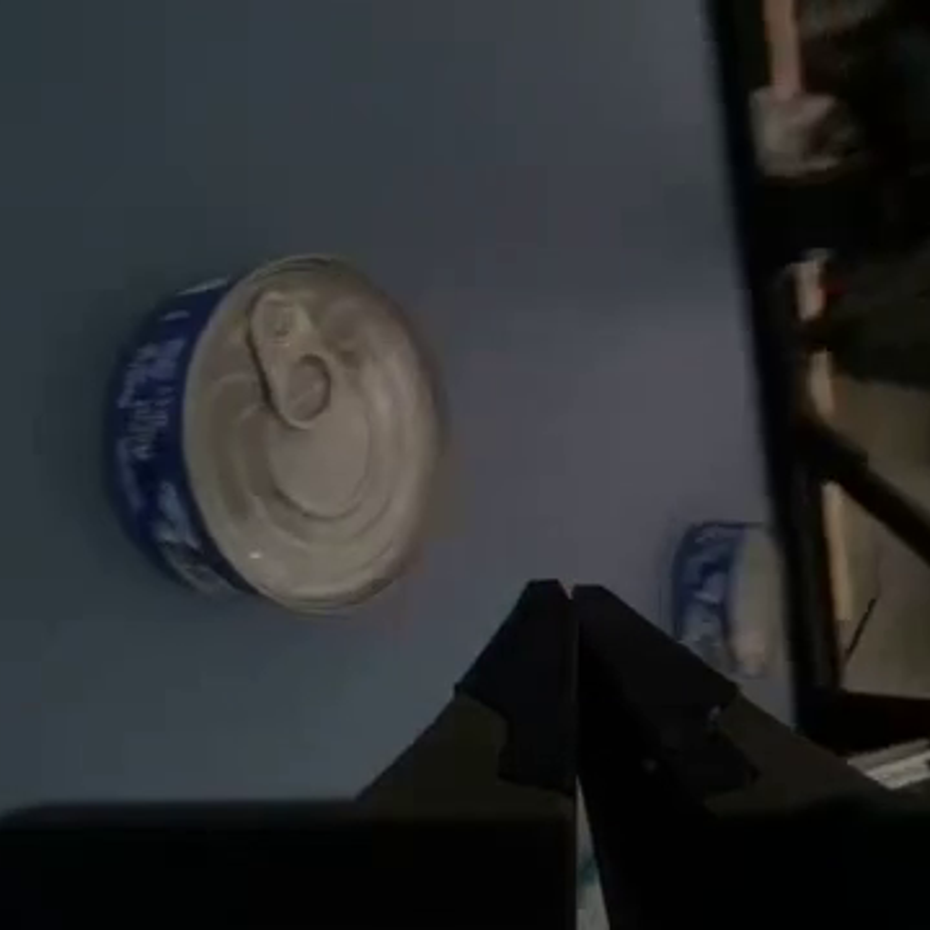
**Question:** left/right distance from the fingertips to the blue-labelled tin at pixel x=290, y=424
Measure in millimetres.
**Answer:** Something like 61 millimetres to the left.

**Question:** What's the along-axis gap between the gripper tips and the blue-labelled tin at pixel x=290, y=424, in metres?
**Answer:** About 0.095 metres along the axis.

